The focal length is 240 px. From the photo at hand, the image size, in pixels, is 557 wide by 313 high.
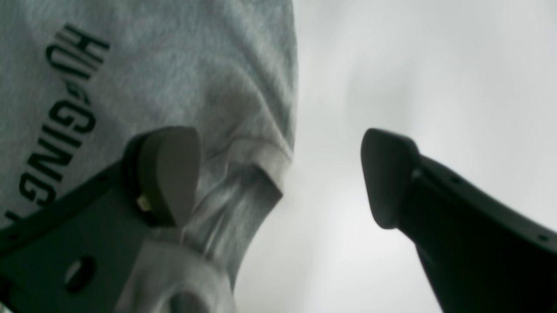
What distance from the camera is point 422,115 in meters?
0.235

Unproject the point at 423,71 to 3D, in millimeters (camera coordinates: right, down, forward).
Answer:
(142, -85, 236)

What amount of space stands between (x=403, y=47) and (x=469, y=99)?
85 mm

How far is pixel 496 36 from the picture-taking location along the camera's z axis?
24.1 centimetres

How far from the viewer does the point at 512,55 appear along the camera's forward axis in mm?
243

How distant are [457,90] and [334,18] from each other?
0.466ft

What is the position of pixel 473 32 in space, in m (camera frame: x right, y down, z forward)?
(0.196, -0.126, 0.240)

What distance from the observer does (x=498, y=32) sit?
0.241 m

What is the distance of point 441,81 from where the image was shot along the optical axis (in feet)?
0.779

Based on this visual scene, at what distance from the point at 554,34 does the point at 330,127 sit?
26.5cm

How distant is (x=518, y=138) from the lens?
0.244 m

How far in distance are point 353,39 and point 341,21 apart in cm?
2.1

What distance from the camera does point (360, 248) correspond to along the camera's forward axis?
0.738 feet

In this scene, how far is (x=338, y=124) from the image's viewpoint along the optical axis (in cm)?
22.7

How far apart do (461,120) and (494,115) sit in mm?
37

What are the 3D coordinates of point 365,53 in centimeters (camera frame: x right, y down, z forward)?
(8.3, -10.1, 23.2)

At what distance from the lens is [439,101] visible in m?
0.237

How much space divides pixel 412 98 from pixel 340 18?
10.5 cm
